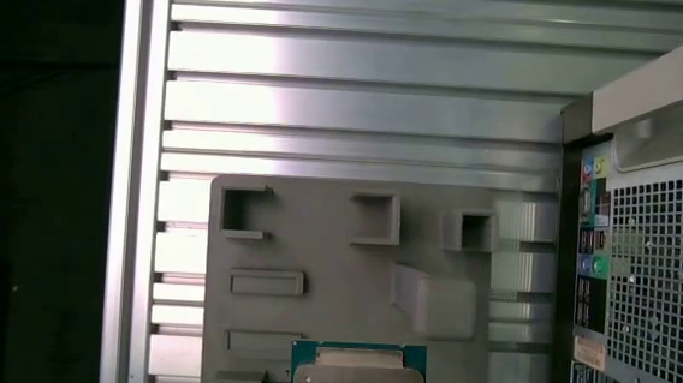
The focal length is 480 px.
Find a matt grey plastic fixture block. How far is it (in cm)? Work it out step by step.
Location: (467, 228)
Edge pixels: (440, 231), (497, 231)
Apparent size = 497 - 440 = 57 px
Actual size: about 4.1 cm
Distance from the camera = focal length * actual size / apparent size = 480 * 4.1 / 57 = 34.5 cm
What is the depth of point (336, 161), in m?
0.375
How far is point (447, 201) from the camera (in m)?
0.368
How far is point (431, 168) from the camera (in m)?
0.375
